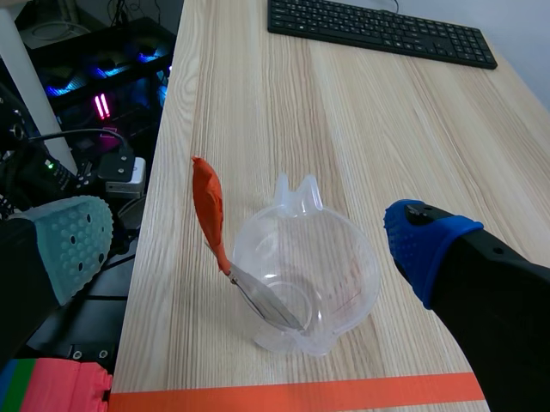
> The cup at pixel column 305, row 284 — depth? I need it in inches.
Roughly 11.4 in.
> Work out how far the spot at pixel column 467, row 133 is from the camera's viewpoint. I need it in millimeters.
Roughly 466 mm.
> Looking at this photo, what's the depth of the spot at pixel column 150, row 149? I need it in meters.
Roughly 1.043 m.
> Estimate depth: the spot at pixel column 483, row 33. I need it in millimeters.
Roughly 670 mm.
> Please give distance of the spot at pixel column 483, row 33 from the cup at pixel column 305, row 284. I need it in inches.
Roughly 27.0 in.
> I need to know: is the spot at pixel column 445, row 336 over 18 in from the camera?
No.
